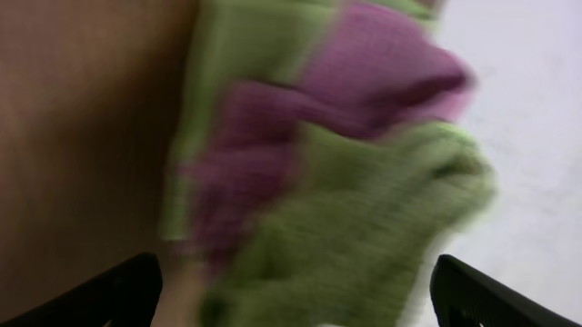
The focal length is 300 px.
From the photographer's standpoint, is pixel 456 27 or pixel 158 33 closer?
pixel 158 33

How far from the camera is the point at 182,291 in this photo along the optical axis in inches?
8.30

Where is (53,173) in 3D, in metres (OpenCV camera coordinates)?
(-0.091, 0.003, 0.111)

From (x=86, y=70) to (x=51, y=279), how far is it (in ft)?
0.33

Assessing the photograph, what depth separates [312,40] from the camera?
130mm

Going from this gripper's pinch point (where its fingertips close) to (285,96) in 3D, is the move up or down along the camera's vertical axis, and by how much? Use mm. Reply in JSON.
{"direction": "up", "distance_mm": 62}

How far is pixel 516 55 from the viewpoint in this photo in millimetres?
232

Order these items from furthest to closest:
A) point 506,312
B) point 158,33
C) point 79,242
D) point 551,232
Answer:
1. point 551,232
2. point 79,242
3. point 158,33
4. point 506,312

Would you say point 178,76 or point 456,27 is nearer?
point 178,76

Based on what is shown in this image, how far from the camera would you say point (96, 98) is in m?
0.11

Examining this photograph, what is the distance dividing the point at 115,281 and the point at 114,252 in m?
0.09

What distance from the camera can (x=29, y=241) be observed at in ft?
0.39

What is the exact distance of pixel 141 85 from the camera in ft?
0.38

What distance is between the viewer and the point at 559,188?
244 millimetres

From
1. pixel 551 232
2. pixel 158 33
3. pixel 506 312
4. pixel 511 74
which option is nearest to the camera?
pixel 506 312

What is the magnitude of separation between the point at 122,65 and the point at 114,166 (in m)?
0.04

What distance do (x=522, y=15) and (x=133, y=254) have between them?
0.31 meters

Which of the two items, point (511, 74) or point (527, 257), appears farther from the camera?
point (527, 257)

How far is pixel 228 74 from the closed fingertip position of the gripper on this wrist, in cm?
8.1

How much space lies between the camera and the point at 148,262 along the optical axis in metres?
0.09

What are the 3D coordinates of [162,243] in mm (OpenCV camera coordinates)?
(-76, 46, 172)

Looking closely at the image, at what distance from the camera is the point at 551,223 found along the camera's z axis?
0.26m

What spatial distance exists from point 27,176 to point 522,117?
0.32 metres

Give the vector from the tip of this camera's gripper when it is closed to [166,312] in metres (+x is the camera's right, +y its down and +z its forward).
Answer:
(-0.089, 0.073, 0.116)

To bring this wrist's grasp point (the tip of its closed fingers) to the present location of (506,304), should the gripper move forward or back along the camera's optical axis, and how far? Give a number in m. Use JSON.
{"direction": "back", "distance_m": 0.033}

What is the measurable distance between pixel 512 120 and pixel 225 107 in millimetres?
247

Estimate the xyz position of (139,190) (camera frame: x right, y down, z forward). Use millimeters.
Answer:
(-73, 12, 141)
